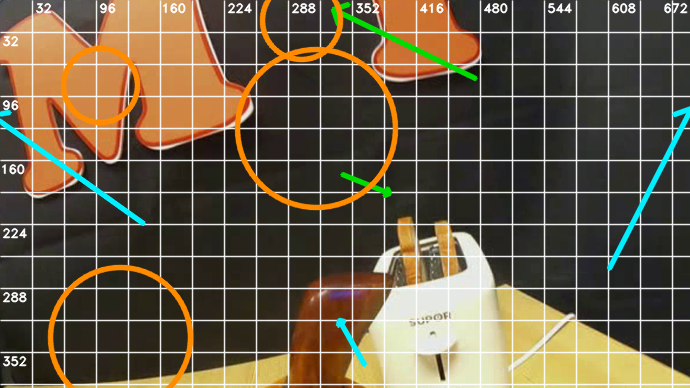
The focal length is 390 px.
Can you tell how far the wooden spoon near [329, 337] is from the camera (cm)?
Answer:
9.8 centimeters.
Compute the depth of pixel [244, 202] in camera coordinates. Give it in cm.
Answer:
40.4 centimeters.
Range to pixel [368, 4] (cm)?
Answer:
38.7 centimeters.
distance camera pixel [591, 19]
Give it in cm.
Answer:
41.0 centimeters.
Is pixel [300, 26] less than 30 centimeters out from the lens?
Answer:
No.
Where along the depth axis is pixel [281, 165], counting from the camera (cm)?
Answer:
40.3 centimeters.
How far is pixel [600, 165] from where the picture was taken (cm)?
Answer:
45.2 centimeters.
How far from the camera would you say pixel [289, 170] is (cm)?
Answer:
40.5 centimeters.
